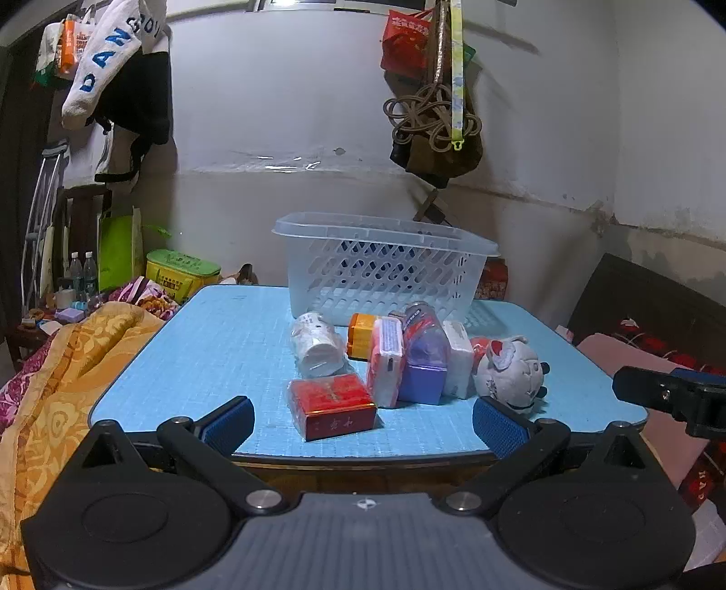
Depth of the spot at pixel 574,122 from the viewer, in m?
Around 1.017 m

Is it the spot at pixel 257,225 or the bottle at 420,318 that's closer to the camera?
The bottle at 420,318

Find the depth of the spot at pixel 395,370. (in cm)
Around 26.8 cm

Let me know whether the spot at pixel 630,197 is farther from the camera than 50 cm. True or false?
True

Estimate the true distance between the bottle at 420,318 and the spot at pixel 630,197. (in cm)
Around 140.9 cm

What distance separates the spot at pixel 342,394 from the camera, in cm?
Around 25.9 cm

